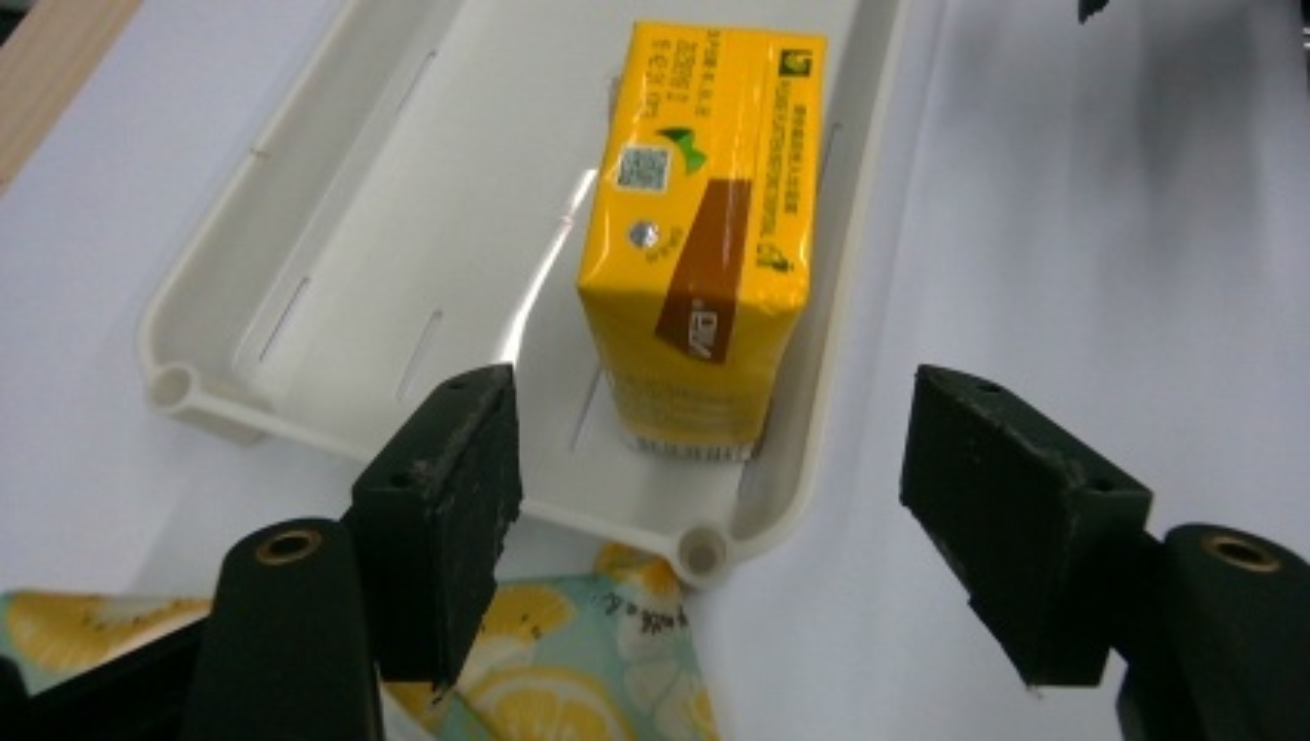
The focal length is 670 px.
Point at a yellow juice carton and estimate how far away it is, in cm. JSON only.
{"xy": [693, 273], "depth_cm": 11.9}
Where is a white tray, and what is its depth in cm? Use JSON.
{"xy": [369, 276], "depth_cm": 24.8}
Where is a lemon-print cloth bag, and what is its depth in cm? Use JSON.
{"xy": [579, 671], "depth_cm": 16.5}
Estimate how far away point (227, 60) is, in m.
0.299
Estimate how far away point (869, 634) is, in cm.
19.4
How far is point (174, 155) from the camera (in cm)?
28.0
